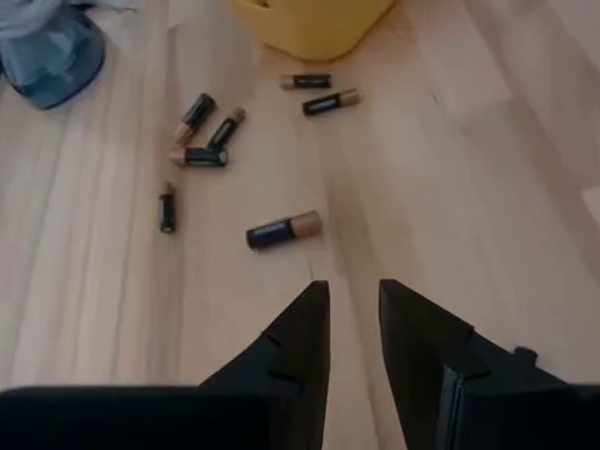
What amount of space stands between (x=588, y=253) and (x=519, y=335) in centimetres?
5.7

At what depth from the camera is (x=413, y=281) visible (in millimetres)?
228

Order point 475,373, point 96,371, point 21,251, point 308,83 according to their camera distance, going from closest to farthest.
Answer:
point 475,373, point 96,371, point 308,83, point 21,251

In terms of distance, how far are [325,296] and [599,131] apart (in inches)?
9.04

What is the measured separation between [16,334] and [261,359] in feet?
1.08

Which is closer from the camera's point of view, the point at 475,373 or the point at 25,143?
the point at 475,373

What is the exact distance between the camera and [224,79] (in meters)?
0.37

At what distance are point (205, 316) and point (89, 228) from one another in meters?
0.15

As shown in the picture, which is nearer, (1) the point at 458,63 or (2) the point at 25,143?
(1) the point at 458,63

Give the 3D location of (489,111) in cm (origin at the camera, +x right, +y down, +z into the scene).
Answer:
(12.5, -7.4, 26.2)

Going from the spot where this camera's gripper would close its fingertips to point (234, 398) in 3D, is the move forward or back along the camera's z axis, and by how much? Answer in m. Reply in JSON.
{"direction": "back", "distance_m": 0.074}

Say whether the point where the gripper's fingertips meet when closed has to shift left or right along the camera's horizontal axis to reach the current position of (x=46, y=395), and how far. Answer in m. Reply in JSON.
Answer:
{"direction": "left", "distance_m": 0.035}

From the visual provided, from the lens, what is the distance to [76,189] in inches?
14.45

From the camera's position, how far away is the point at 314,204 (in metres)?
0.27

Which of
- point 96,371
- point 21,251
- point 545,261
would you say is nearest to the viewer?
point 545,261

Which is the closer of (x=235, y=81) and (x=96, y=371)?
(x=96, y=371)

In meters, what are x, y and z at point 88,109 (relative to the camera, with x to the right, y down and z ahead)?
(-0.218, -0.119, 0.421)

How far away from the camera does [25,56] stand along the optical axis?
424 mm

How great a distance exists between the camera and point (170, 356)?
0.26m

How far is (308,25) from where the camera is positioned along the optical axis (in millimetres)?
303

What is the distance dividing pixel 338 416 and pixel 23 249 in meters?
0.31

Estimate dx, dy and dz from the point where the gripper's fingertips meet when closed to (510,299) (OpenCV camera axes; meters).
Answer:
(0.097, 0.019, 0.098)

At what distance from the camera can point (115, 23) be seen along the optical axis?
0.49 metres

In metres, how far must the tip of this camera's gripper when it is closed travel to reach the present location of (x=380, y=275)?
0.13

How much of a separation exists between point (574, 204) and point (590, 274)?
0.134 ft

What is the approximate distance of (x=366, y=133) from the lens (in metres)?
0.29

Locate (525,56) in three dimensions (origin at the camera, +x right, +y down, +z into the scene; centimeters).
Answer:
(15.5, -11.6, 27.2)
